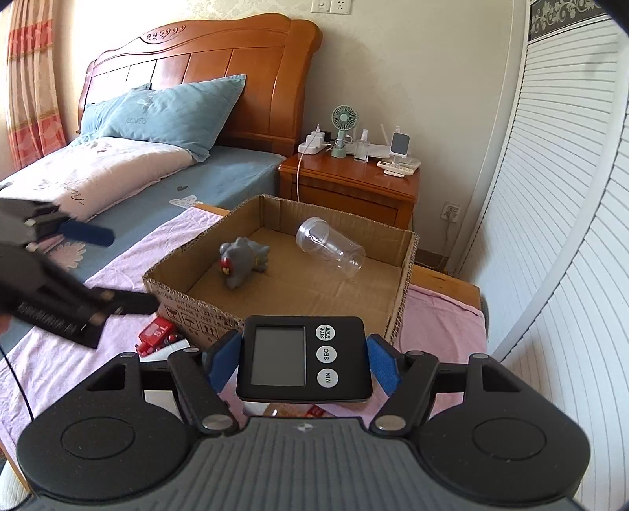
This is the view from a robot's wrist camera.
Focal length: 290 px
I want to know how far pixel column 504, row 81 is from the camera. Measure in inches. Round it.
31 inches
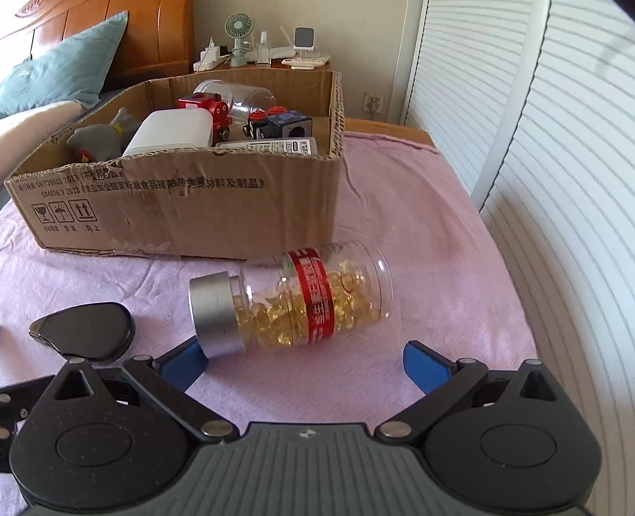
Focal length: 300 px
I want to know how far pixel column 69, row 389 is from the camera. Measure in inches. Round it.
2 inches
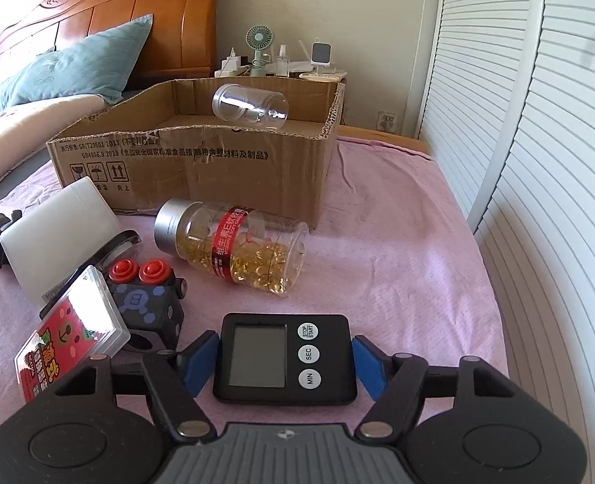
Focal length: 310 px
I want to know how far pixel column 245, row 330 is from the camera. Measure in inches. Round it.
5 inches
